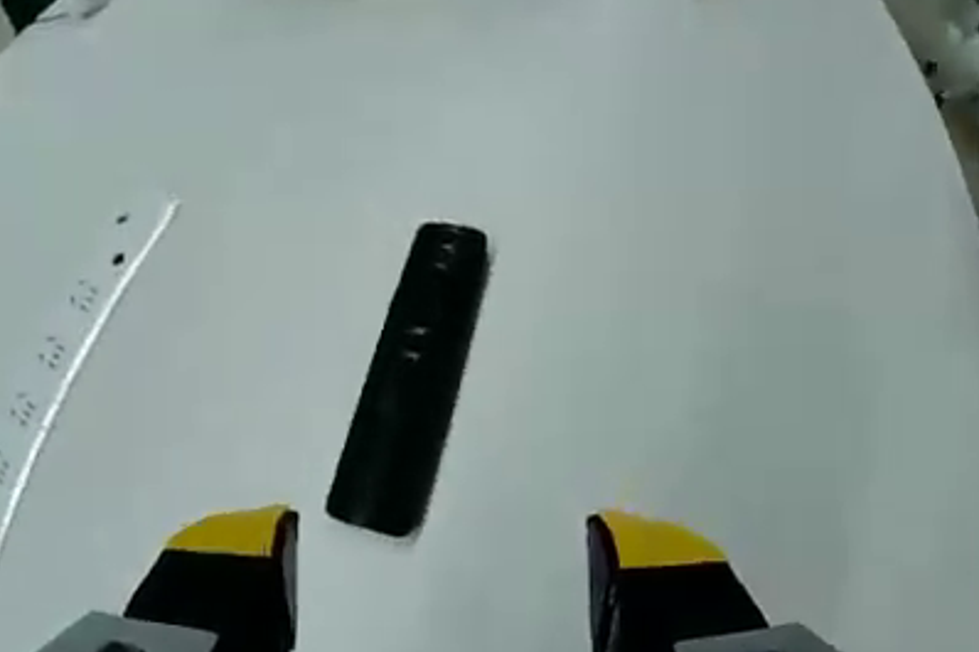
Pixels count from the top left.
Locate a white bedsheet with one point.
white bedsheet not visible

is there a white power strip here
yes

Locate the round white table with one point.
(670, 188)

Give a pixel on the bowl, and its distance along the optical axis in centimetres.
not found

